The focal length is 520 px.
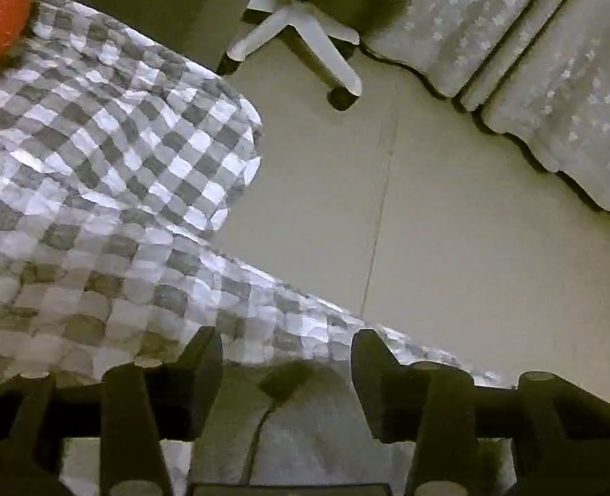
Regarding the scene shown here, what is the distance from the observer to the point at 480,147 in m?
1.570

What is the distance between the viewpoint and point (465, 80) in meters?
1.580

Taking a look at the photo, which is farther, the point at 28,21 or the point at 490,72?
the point at 490,72

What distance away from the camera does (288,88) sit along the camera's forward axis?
4.051ft

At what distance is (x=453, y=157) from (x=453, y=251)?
0.400 metres

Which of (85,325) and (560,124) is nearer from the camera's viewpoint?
(85,325)

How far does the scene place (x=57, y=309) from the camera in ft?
0.704

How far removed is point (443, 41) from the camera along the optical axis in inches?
60.19

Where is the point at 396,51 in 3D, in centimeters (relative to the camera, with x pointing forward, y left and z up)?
(156.6, -29.7, 62.5)

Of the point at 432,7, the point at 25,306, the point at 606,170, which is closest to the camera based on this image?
the point at 25,306

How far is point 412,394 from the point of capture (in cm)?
10.2

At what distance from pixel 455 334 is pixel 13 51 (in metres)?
0.895

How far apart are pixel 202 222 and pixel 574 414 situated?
32.4 cm

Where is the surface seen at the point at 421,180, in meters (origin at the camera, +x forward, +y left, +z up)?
(1.266, -0.291, 0.165)

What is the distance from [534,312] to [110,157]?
1.111 meters

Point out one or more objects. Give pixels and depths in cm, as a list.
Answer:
- grey-and-white checked quilted bed cover (5,225): 23.5 cm

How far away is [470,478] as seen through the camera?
6.5cm

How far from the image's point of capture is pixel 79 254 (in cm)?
24.6
